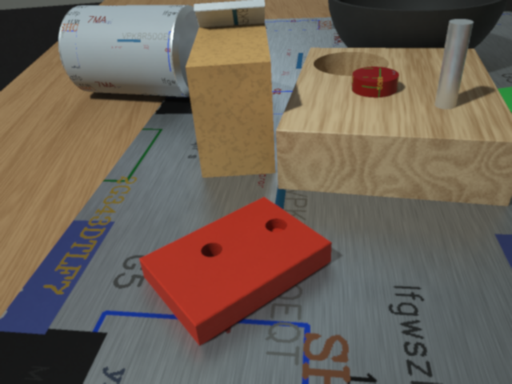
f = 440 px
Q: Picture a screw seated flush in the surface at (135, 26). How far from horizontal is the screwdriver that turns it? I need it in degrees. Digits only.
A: 48
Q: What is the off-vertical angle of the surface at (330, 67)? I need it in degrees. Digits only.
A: 0
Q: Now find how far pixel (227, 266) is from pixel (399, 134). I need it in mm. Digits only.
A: 112
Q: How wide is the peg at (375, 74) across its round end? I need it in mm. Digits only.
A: 28
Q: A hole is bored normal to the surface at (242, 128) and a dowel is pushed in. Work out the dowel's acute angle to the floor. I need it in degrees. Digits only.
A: 0
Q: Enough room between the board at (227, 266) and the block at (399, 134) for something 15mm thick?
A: Yes.
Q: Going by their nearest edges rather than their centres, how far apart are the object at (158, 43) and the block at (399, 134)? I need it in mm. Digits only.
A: 95
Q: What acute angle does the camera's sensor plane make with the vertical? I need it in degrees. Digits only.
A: 34
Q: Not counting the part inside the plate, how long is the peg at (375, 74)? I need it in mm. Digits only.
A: 10
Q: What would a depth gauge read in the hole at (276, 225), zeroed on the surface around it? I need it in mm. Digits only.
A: 6
